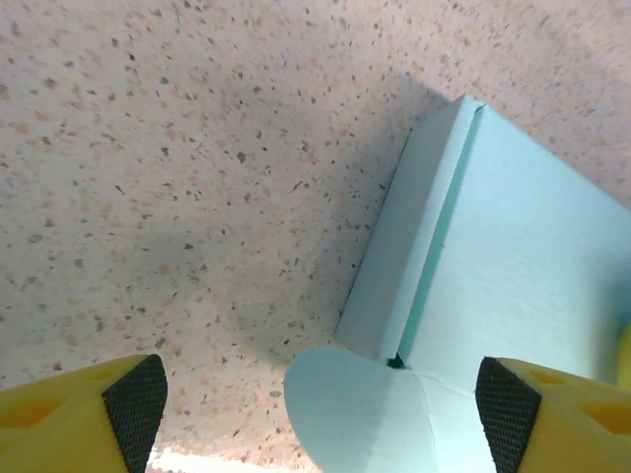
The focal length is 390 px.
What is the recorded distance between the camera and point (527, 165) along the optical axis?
15.0 cm

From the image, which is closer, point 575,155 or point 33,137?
point 33,137

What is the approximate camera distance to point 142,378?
83 mm

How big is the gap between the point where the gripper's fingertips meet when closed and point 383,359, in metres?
0.038

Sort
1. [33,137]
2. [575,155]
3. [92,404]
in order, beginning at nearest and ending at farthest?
[92,404] → [33,137] → [575,155]

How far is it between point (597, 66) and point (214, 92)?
238mm

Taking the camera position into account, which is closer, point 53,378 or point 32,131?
point 53,378

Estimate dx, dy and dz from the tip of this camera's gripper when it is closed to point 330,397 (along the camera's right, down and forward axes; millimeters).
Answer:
(4, 16, 26)

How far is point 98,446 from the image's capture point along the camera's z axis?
6.7 cm

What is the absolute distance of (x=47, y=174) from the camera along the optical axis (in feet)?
0.405

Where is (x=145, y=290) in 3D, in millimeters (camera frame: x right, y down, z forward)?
(-59, 19, 132)

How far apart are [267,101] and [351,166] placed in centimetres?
4.4

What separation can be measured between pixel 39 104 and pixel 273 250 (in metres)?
0.092

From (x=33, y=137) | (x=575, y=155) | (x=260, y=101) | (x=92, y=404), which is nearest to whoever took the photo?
(x=92, y=404)

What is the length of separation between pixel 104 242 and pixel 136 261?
0.012m

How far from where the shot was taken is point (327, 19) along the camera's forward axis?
0.167 meters

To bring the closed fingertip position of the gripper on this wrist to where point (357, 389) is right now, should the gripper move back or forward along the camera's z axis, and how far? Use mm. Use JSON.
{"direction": "forward", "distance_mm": 28}

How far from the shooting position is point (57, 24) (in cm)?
12.8

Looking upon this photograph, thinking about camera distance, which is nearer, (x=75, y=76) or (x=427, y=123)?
(x=75, y=76)

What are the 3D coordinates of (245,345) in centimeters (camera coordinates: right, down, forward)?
(-2.6, 4.1, 14.4)

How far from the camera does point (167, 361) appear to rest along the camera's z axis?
13.3 centimetres

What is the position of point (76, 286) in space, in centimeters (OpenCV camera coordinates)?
(-7.8, 1.6, 12.4)

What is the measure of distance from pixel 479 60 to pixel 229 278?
17.0 cm

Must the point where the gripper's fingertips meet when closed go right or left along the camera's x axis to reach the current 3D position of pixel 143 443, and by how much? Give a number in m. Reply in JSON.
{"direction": "left", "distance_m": 0.039}

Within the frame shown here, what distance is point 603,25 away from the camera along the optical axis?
0.241 metres

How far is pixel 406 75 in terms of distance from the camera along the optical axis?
0.594 ft

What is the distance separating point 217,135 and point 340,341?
0.304 ft
